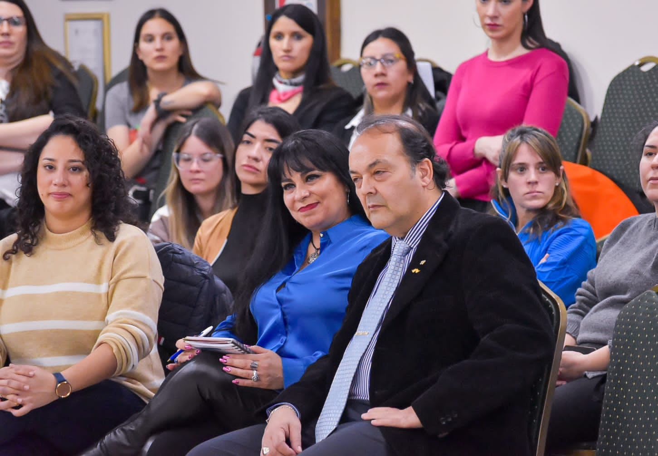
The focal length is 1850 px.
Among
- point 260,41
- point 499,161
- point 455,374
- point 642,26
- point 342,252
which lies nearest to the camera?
point 455,374

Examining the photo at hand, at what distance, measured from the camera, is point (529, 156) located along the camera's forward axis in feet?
19.6

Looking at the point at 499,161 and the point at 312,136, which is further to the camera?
the point at 499,161

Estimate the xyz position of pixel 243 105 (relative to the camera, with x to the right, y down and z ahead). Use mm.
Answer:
(-400, -575, 8687)

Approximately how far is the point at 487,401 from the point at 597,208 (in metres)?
3.20

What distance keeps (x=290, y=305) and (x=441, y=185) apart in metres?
0.77

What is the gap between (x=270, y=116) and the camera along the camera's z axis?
6.65 meters

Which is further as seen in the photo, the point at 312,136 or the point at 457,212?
the point at 312,136

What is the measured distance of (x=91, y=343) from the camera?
4910 mm

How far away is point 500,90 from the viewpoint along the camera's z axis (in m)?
6.96

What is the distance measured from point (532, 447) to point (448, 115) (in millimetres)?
3745

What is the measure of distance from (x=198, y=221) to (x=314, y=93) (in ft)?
2.74

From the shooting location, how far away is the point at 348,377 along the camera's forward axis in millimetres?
3924

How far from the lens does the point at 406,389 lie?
361cm

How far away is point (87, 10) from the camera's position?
1193cm

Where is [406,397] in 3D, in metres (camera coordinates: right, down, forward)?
(0.15, 0.33, 3.60)

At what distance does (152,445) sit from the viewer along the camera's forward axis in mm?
4508

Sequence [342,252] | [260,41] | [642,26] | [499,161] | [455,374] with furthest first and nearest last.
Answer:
1. [260,41]
2. [642,26]
3. [499,161]
4. [342,252]
5. [455,374]

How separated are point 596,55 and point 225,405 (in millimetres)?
4438

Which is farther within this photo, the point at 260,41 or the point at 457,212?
the point at 260,41

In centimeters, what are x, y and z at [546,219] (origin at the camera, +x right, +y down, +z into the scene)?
(69, -3, 589)

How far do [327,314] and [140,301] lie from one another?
56 cm

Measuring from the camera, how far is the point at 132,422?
4590 millimetres
